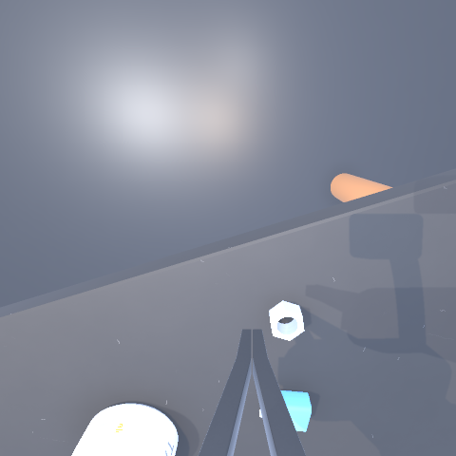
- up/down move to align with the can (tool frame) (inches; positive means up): -5.2
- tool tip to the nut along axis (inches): 2.7
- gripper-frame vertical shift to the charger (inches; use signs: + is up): -4.9
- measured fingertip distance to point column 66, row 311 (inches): 6.7
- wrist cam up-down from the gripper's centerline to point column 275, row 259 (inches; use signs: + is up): +0.5
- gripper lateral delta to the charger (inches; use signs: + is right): +1.5
